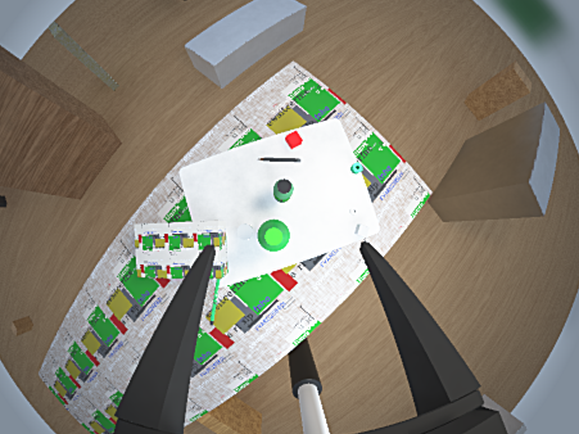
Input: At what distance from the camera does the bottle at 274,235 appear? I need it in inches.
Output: 16.2 inches
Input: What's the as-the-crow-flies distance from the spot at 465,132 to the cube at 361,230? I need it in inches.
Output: 71.5 inches
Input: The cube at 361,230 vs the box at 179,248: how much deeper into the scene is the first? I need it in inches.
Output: 3.4 inches
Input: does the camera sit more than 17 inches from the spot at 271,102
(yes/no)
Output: yes
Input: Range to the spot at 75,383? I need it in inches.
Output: 20.6 inches
